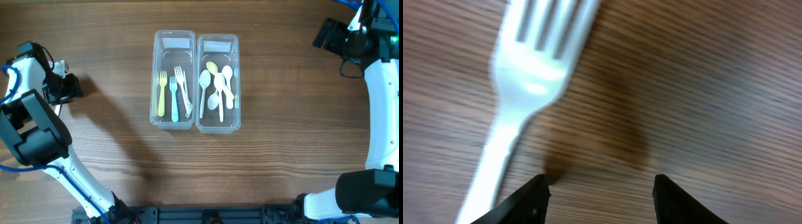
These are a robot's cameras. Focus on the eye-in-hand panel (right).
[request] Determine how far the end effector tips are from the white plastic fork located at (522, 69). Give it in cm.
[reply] 6.1
